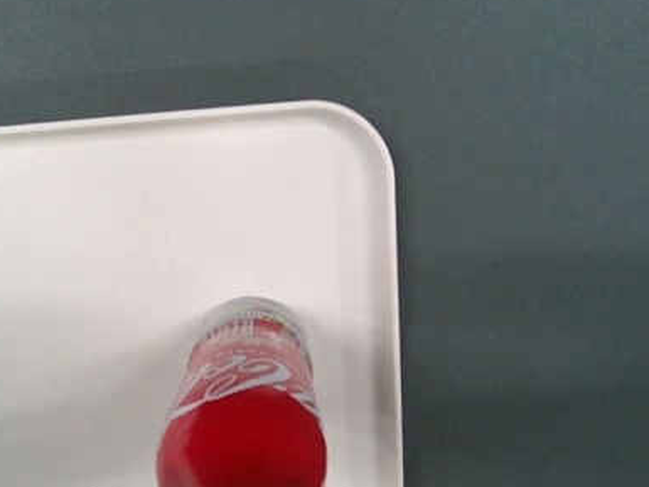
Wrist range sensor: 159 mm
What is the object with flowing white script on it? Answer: A Coca-Cola bottle or can
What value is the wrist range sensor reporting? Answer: 159 mm
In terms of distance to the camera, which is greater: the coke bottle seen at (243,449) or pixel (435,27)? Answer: pixel (435,27)
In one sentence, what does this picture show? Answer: A red Coca-Cola container sits on a white tray with a rounded corner, against a dark grey-green surface.
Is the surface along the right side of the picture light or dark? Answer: Dark
